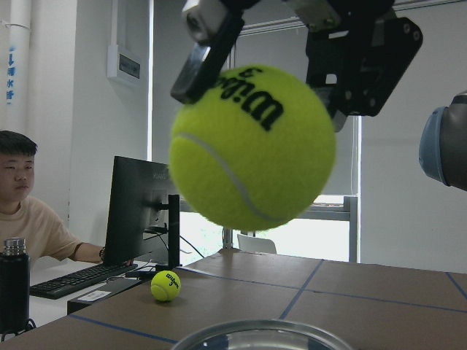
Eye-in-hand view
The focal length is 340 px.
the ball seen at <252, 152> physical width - 6.8 cm
